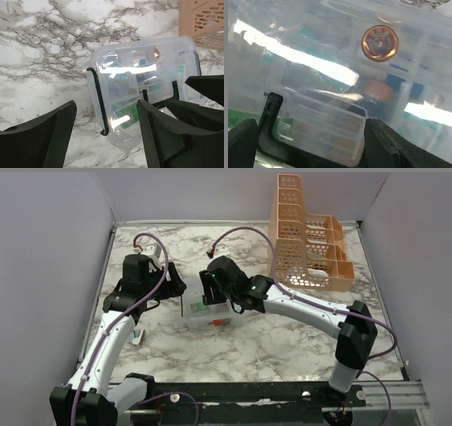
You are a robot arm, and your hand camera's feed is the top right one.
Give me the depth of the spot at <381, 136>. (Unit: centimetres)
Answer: approximately 11.8 cm
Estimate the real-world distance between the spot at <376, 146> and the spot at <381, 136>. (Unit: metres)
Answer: approximately 0.007 m
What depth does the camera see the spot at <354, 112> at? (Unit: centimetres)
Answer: approximately 19.0 cm
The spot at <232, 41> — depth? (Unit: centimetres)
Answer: approximately 19.5 cm
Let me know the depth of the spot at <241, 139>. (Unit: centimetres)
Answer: approximately 11.7 cm
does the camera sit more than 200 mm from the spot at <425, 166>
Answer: nope
